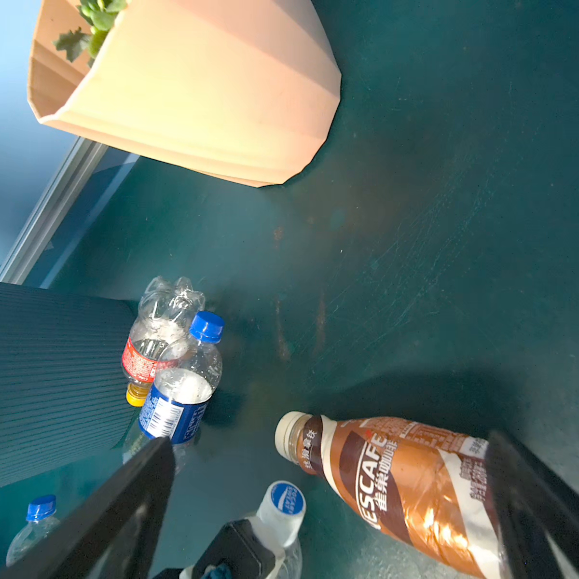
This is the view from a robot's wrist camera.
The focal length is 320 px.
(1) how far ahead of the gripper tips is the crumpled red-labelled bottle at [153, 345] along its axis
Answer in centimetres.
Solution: 19.9 cm
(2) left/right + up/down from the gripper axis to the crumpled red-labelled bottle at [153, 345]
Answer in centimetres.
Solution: 16.5 cm to the left, then 12.8 cm down
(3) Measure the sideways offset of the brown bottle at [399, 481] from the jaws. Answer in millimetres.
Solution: 43 mm to the right
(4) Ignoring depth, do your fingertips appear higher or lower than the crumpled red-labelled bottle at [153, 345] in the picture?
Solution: lower
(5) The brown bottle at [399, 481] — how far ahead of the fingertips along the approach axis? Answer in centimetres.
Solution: 4.1 cm
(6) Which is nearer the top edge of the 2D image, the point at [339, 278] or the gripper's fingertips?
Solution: the point at [339, 278]
